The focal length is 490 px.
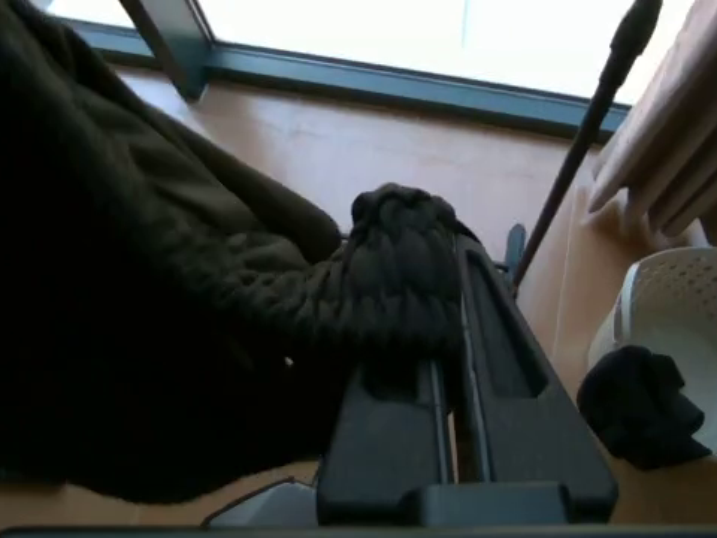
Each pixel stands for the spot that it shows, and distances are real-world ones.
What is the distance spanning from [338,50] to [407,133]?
355mm

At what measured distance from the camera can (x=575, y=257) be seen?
119.1 centimetres

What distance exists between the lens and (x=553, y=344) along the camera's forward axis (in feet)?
3.656

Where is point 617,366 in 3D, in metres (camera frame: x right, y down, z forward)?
(0.428, 0.162, 0.762)

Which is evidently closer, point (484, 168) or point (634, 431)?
point (634, 431)

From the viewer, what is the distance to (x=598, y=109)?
49.1 centimetres

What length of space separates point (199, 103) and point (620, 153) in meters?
1.196

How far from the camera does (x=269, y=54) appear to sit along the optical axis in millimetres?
1514

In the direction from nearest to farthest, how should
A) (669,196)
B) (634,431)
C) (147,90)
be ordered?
(634,431) → (669,196) → (147,90)

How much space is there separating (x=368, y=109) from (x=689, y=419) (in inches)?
44.02

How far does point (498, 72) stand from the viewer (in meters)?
1.387

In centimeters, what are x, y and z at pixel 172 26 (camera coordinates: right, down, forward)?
(-50.8, -66.7, 136.7)

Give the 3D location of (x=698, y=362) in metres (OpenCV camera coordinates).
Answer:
(0.768, 0.212, 1.024)

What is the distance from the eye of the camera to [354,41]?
1.446m

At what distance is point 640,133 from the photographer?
35.80 inches

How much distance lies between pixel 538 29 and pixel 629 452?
1063 millimetres

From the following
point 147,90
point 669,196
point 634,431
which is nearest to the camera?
point 634,431

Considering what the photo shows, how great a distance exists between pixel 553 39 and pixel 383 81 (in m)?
0.482

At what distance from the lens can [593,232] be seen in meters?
1.209

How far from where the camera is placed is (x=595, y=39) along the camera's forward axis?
1219 mm

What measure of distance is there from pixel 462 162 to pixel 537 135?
234 millimetres

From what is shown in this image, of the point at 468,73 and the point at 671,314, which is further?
the point at 468,73

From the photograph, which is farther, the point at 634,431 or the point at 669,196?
the point at 669,196
